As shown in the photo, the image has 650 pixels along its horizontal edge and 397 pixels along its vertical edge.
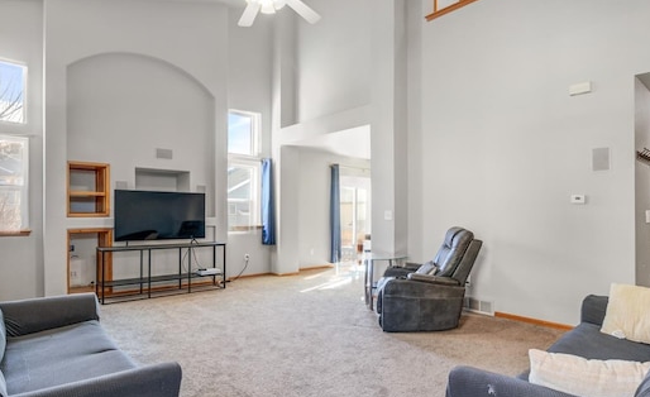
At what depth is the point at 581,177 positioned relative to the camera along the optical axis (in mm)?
3827

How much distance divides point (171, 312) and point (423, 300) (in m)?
2.99

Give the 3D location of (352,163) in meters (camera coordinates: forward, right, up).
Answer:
(8.96, 0.63, 0.78)

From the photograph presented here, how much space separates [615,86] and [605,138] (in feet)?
1.58

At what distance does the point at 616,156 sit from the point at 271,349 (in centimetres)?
364

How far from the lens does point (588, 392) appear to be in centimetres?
117

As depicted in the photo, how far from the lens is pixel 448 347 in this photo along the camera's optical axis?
11.1 feet

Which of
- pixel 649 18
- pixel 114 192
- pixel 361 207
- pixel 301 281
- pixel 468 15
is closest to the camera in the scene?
pixel 649 18

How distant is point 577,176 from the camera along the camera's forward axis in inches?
152

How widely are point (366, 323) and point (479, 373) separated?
2.94 m

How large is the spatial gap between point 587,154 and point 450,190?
155cm

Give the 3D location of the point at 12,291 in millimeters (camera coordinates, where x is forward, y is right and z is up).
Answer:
(5343, -4097, -1229)

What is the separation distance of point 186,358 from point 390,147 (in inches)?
142

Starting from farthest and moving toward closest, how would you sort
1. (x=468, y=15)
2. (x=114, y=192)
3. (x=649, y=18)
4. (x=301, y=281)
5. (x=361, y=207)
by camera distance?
(x=361, y=207) > (x=301, y=281) > (x=114, y=192) > (x=468, y=15) > (x=649, y=18)

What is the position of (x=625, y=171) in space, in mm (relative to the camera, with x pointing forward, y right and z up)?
(3541, 2790, 251)

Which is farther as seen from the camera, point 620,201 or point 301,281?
point 301,281

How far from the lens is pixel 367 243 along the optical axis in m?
8.58

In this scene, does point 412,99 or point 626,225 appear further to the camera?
point 412,99

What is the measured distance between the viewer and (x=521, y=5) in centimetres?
432

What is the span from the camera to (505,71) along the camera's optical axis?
4.44 m

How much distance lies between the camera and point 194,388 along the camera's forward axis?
8.70ft

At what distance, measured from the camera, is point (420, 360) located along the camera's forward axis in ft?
10.0
